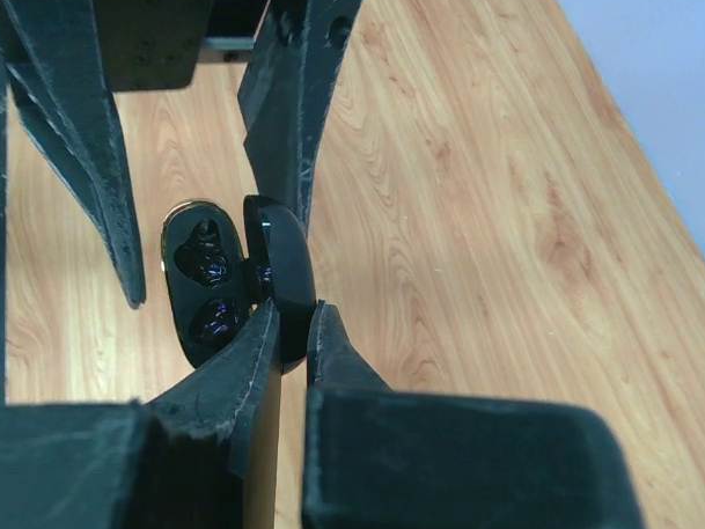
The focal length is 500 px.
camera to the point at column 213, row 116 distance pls Close to 21.3 in.
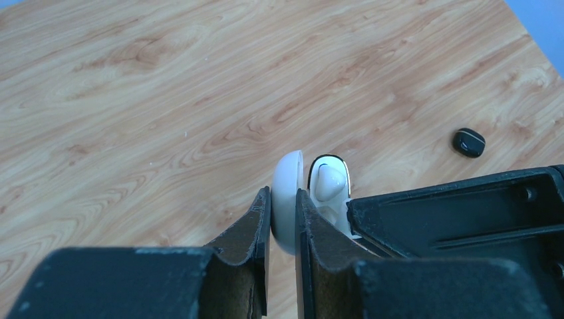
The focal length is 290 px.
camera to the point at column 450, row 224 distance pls Close to 4.7 in.
